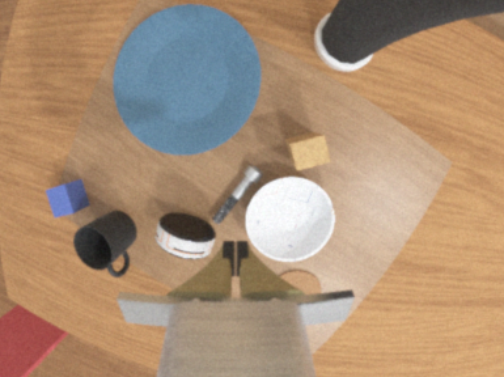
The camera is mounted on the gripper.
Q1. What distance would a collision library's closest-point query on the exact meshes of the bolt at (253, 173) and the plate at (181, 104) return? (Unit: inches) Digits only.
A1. 2

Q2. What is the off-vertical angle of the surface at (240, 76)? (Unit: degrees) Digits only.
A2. 67

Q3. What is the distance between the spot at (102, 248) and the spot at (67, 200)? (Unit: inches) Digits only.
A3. 4

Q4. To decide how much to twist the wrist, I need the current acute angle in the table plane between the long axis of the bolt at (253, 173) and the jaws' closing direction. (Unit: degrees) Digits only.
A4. 53

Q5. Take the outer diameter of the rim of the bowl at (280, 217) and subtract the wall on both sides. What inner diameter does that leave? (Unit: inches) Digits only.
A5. 5

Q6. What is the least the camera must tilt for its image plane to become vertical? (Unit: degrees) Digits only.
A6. 76

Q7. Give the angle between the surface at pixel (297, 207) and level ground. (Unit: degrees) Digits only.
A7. 1

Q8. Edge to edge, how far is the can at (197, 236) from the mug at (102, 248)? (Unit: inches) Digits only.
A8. 2

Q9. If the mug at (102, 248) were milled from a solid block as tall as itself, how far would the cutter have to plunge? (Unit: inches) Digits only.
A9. 3

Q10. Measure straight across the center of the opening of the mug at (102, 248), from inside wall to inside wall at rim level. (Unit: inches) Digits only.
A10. 3

